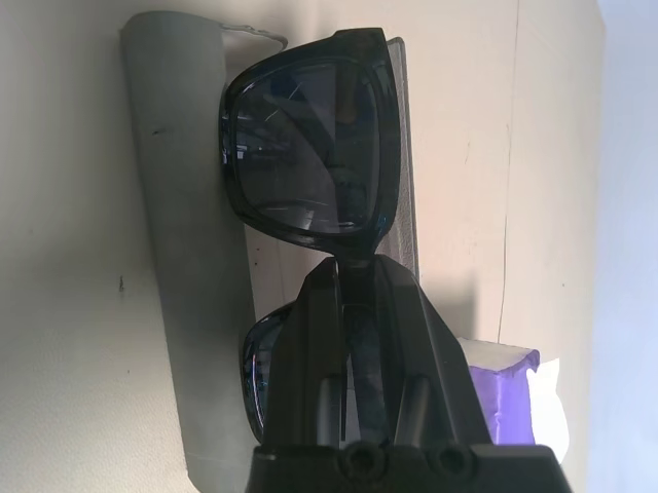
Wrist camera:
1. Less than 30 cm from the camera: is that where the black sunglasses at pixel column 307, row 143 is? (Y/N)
Y
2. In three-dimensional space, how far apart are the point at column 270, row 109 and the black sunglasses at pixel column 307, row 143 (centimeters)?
Roughly 1.5 cm
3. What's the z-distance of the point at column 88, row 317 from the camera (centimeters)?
Roughly 12.5 cm
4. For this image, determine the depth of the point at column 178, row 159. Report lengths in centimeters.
Roughly 12.6 cm
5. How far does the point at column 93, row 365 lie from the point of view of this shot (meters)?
Roughly 0.126 m
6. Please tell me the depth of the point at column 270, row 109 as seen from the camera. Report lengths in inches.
Roughly 4.9 in
